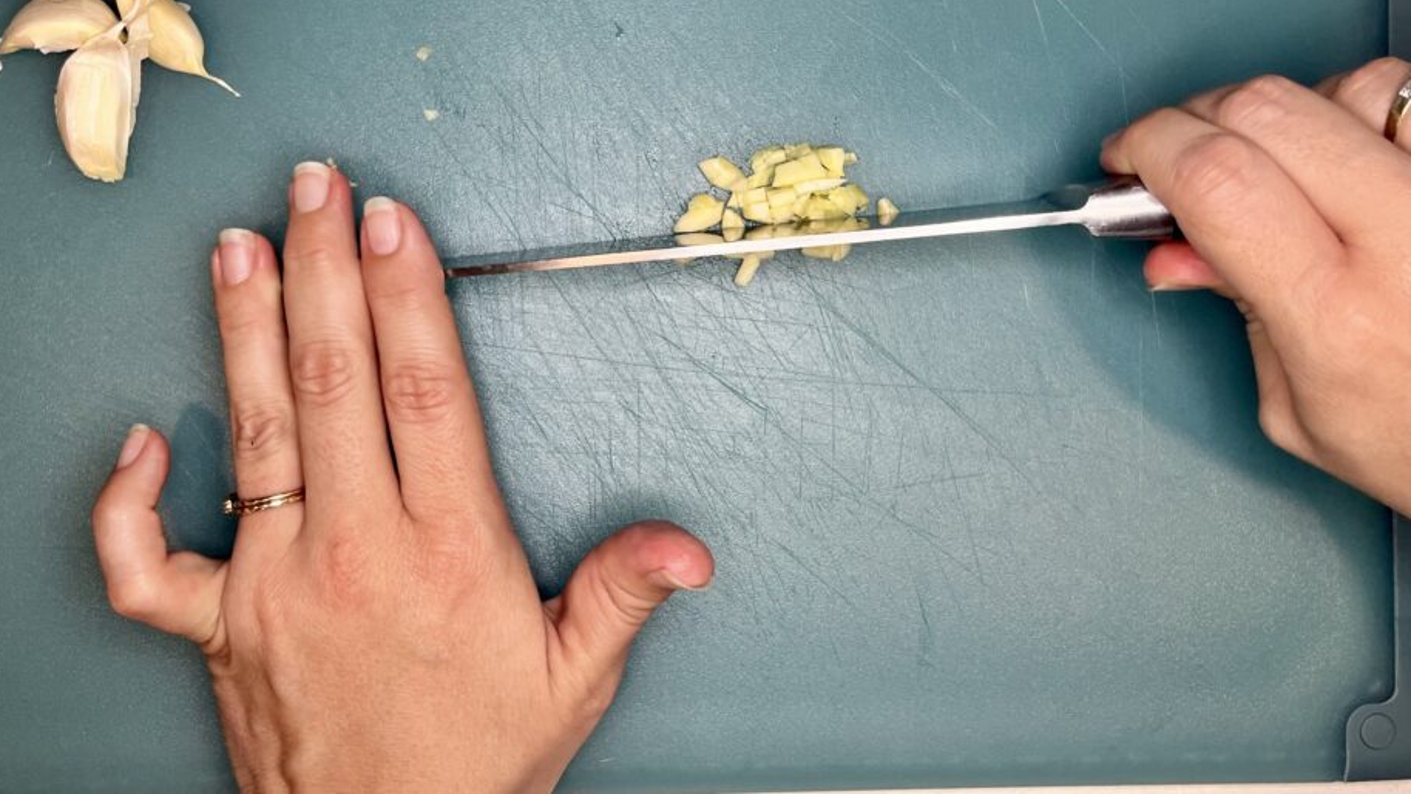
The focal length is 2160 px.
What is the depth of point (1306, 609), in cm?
51.7
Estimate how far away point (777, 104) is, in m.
0.508
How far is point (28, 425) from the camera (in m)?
0.506
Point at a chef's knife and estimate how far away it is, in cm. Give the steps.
Pixel: (927, 223)
Endpoints: (445, 268), (1166, 210)
Apparent size = √((1166 − 445)² + (268 − 210)²) = 723 px
True size ≈ 16.3 cm
Distance from the camera = focal length × true size ÷ apparent size = 2160 × 16.3 ÷ 723 = 48.7 cm
